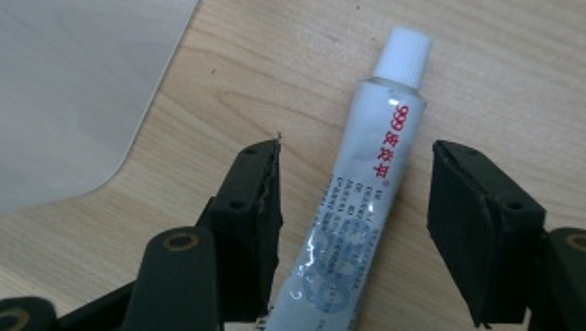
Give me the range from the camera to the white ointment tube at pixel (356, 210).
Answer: 12.1 centimetres.
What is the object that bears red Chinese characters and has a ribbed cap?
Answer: It is a squeezable tube of ointment.
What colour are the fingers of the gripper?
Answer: Black.
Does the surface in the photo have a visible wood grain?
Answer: Yes, it does.
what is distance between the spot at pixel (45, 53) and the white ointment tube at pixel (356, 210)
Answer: 12.5 centimetres.
